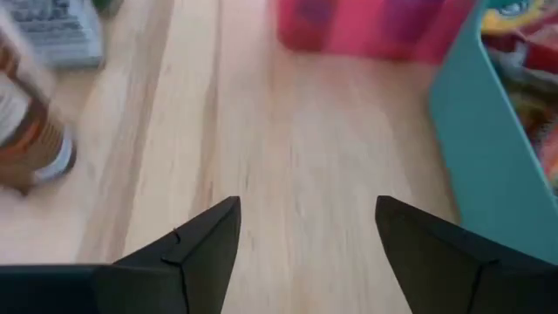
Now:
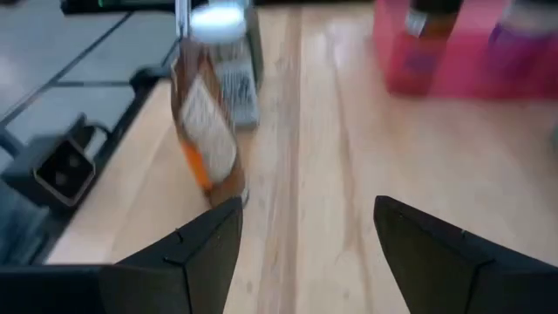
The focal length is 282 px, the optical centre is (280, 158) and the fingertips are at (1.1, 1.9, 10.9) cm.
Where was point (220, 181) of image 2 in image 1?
[1, 145]
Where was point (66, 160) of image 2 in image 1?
out of view
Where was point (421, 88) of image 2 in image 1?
[314, 40]
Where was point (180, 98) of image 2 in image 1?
out of view
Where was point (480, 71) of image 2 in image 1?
[372, 28]
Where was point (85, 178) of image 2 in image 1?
out of view
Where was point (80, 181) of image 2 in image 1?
out of view
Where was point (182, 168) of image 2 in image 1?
out of view
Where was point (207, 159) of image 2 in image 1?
out of view
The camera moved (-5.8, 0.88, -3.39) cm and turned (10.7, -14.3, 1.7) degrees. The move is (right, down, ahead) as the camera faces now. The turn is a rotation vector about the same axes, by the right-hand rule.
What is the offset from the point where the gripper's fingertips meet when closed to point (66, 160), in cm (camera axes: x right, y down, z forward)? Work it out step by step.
Match in image 1: out of view, so can't triangulate
Depth ≈ 22.6 cm
Right of the camera ≈ -17.4 cm
Down from the camera ≈ 0.1 cm
From the fingertips = (right, down, depth) - fingertips = (-17.4, 0.1, 22.6) - (1.1, 1.9, 10.9) = (-18.5, -1.8, 11.7) cm
Between the fingers? no
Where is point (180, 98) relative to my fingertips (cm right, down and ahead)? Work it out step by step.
Match in image 1: out of view, so can't triangulate
Depth ≈ 14.5 cm
Right of the camera = (x - centre x) · depth / focal length = (180 - 280) · 14.5 / 282 = -5.1 cm
Down from the camera = (y - centre y) · depth / focal length = (98 - 158) · 14.5 / 282 = -3.1 cm
From the fingertips = (right, down, depth) - fingertips = (-5.1, -3.1, 14.5) - (1.1, 1.9, 10.9) = (-6.2, -5.0, 3.6) cm
Between the fingers? no
